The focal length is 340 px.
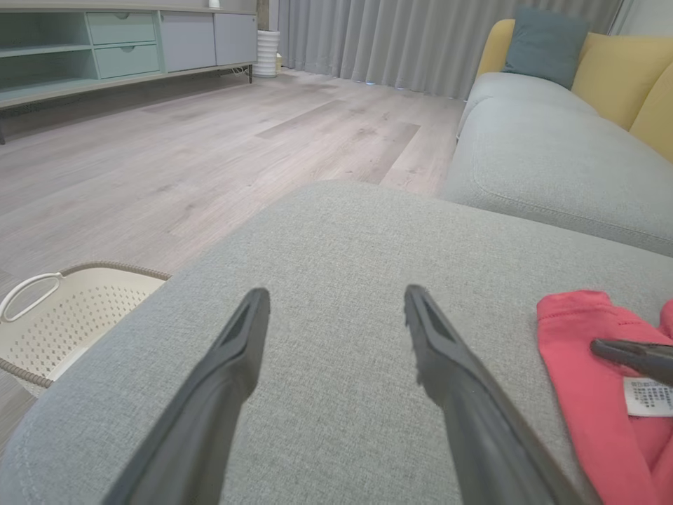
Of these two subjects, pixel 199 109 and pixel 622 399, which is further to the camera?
pixel 199 109

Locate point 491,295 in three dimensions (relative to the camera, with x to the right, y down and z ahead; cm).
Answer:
(13.1, 3.7, 28.8)

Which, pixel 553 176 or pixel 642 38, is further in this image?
pixel 642 38

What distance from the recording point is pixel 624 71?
150.6cm

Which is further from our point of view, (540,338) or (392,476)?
(540,338)

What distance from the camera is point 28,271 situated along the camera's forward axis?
0.777m

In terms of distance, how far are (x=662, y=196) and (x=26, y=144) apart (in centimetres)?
208.0

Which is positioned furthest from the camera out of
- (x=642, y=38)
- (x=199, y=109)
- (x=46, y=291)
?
(x=199, y=109)

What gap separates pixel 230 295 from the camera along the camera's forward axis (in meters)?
0.276

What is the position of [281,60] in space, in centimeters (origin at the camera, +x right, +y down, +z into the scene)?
(-57.3, -199.1, 359.9)

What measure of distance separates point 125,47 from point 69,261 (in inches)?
59.42

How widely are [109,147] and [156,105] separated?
0.750 m

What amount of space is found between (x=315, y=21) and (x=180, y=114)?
227.6cm

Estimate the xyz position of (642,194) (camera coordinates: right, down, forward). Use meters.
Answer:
(0.551, -0.105, 0.604)

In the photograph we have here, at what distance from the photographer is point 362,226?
375 mm

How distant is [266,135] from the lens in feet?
5.814

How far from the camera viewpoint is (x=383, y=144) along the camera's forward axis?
1.896 m

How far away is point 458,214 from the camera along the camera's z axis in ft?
1.425

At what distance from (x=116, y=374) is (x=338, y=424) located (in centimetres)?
15.1

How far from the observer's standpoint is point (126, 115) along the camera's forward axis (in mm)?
1828

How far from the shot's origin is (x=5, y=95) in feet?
4.370

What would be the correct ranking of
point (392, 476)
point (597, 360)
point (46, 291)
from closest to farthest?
point (392, 476)
point (597, 360)
point (46, 291)

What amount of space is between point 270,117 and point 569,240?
1969mm
